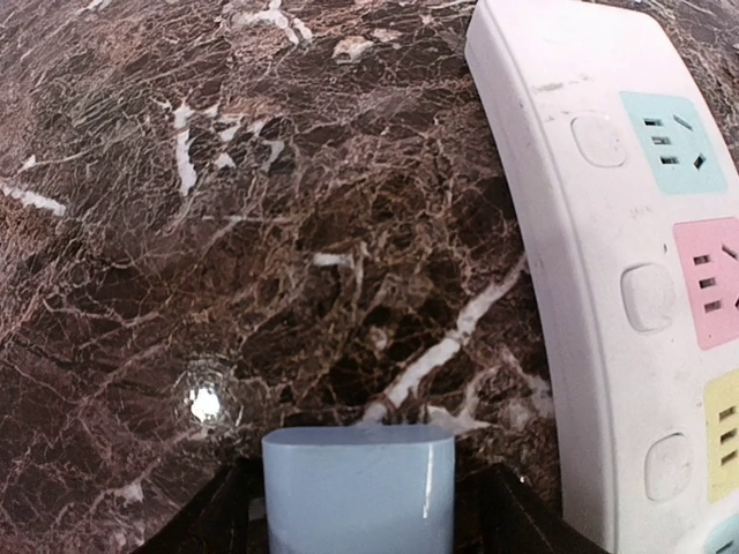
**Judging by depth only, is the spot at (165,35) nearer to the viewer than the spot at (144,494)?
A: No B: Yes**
A: No

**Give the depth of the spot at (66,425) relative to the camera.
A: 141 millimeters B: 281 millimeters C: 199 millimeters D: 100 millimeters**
D: 100 millimeters

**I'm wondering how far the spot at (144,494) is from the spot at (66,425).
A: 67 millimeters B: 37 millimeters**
B: 37 millimeters

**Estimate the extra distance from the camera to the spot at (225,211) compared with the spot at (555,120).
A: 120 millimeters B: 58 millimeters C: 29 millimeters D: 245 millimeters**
C: 29 millimeters

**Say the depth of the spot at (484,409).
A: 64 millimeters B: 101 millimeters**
B: 101 millimeters

